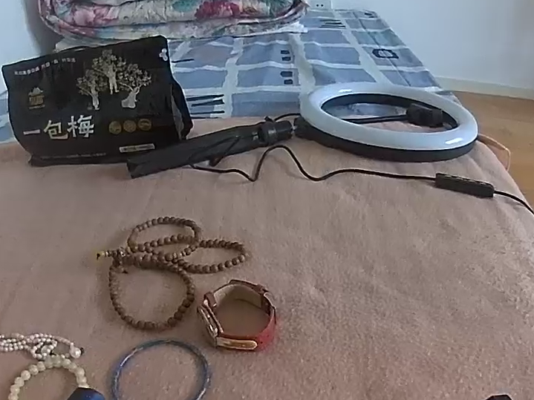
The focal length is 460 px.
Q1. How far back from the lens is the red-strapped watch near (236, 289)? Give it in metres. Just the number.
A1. 0.359

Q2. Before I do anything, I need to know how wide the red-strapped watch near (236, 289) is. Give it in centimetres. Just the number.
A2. 5.6

